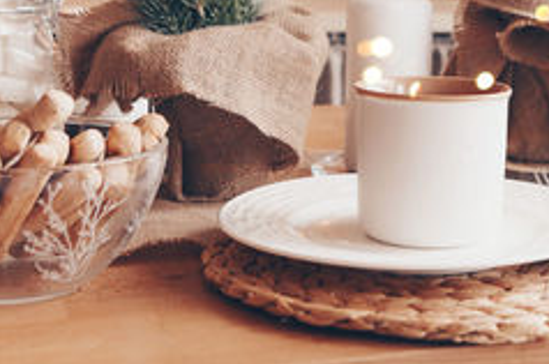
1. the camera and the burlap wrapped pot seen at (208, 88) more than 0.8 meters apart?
yes
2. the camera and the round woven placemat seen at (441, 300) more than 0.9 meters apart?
yes
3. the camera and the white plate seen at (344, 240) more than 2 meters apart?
no
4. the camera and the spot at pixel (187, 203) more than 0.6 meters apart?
yes
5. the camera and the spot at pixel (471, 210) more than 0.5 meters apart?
yes
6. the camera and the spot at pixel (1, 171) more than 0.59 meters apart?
yes
